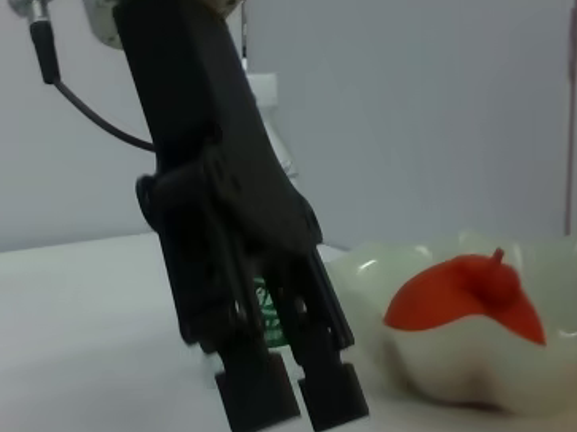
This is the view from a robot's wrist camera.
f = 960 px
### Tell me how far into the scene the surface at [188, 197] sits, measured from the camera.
32 cm

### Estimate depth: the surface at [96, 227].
92 cm

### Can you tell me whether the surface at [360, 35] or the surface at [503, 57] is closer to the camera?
the surface at [503, 57]

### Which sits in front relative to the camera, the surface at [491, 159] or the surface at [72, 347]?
the surface at [72, 347]

